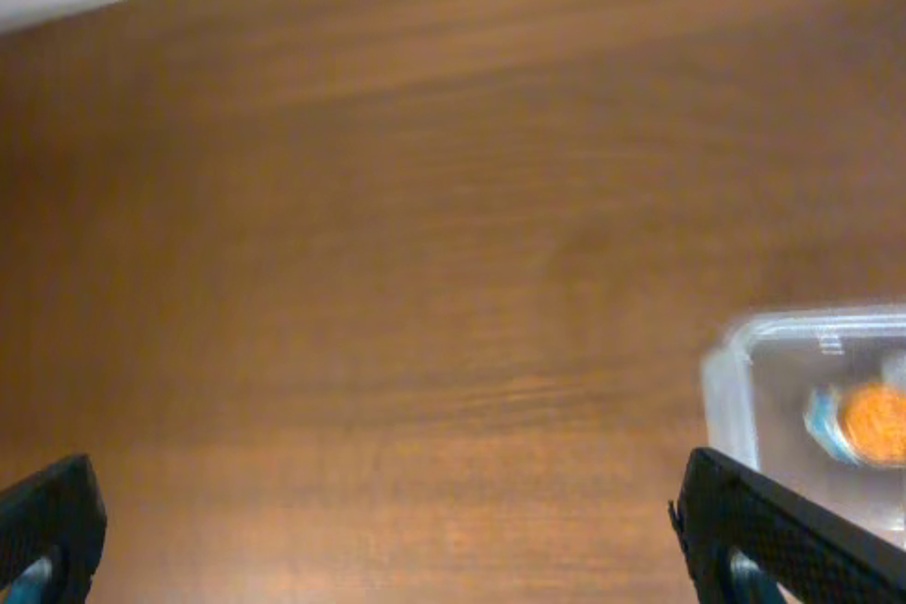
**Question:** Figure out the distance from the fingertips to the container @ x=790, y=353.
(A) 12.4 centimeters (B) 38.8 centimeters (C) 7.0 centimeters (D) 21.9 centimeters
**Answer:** (B) 38.8 centimeters

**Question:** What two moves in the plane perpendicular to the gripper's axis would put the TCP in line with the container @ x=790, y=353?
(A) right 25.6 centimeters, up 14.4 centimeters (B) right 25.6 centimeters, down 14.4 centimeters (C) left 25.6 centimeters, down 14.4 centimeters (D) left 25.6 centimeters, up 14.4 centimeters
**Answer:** (B) right 25.6 centimeters, down 14.4 centimeters

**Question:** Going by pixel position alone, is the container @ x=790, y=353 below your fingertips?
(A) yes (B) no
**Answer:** (B) no

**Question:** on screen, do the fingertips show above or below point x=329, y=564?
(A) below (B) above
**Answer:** (B) above

